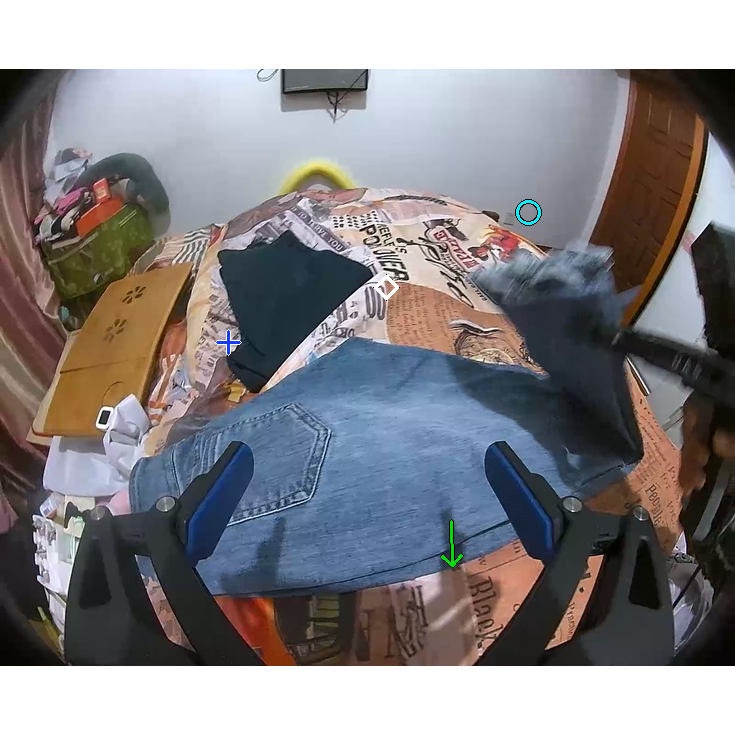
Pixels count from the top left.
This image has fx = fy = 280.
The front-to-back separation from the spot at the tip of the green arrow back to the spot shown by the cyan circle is 1411 mm.
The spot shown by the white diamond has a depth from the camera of 405 mm.
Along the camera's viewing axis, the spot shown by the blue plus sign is 434 mm out.
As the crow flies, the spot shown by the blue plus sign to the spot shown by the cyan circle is 2055 mm.
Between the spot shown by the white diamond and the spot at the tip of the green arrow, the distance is 359 mm.
